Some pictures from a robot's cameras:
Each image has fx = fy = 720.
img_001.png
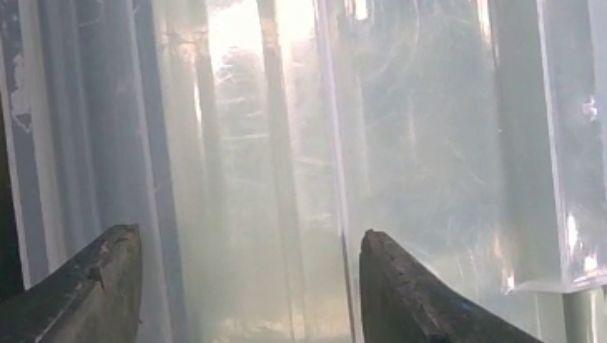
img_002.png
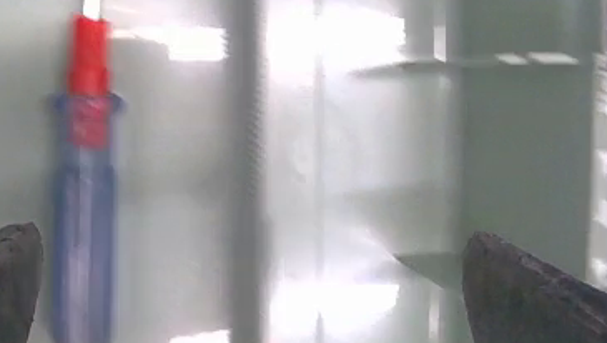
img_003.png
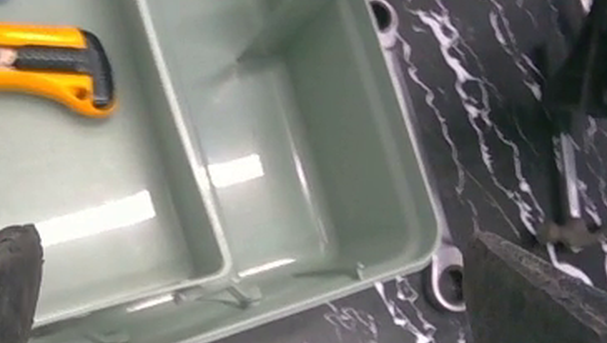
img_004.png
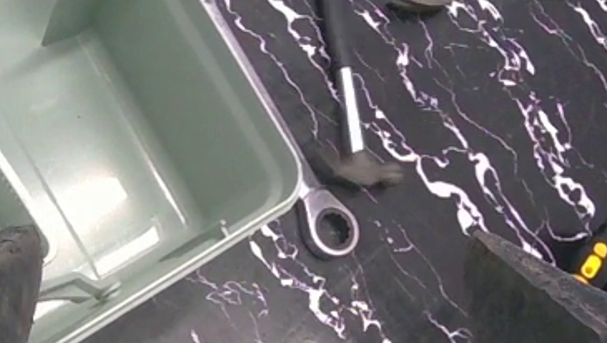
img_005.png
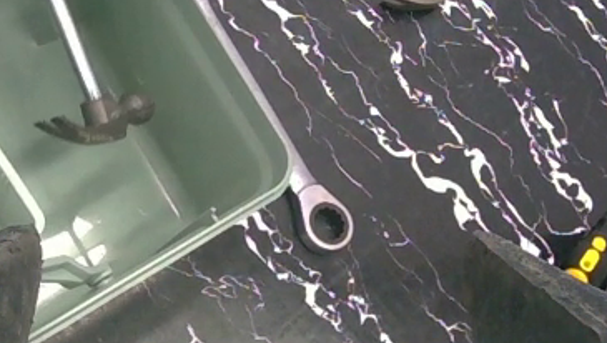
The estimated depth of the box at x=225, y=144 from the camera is 0.378 m.
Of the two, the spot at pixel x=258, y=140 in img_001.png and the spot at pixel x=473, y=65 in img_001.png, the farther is the spot at pixel x=473, y=65 in img_001.png.
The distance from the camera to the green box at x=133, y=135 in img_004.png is 0.427 m.
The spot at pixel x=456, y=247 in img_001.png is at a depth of 0.169 m.
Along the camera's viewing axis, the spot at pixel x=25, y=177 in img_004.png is 0.389 m out.
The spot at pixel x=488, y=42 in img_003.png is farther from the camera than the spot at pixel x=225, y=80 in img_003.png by 0.096 m.
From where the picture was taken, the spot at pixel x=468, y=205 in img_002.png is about 0.371 m away.
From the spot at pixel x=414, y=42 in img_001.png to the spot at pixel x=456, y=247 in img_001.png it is 0.048 m.
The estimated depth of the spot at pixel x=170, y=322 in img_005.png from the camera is 0.408 m.
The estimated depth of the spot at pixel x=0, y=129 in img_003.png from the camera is 0.299 m.
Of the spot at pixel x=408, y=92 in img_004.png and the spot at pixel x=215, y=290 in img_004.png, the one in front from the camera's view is the spot at pixel x=215, y=290 in img_004.png.
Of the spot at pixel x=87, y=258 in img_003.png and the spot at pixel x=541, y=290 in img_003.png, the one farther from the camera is the spot at pixel x=87, y=258 in img_003.png.
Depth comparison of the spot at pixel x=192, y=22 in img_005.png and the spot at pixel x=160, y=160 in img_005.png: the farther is the spot at pixel x=160, y=160 in img_005.png.
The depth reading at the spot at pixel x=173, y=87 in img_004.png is 0.392 m.
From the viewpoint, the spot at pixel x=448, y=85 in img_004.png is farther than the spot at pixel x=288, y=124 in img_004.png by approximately 0.079 m.
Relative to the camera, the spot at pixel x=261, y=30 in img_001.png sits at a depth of 0.146 m.
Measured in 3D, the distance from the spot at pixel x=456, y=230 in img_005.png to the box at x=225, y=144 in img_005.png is 0.216 m.
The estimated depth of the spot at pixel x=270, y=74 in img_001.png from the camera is 0.146 m.
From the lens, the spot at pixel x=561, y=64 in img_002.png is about 0.293 m away.
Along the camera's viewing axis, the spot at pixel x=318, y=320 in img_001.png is 0.150 m out.
